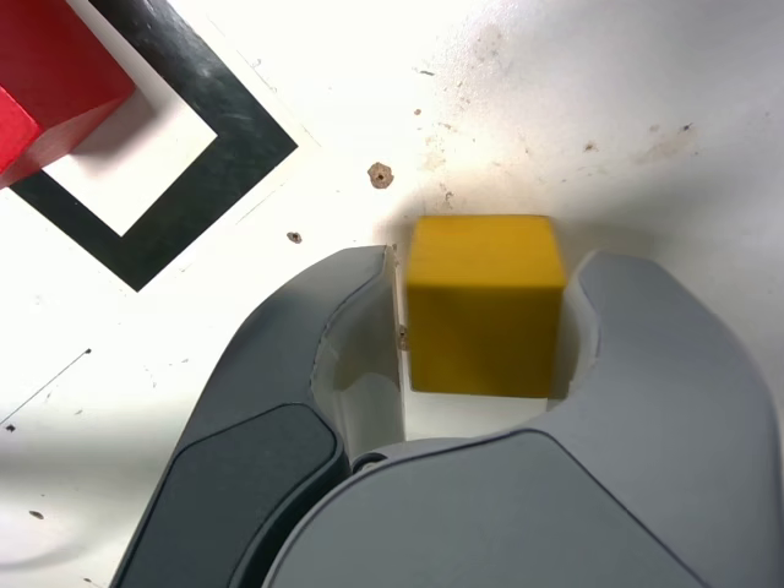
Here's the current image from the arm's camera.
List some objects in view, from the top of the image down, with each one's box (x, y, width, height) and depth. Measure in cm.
red cube: [0, 0, 134, 189], 12.1 cm
yellow cube: [405, 216, 161, 181], 11.1 cm

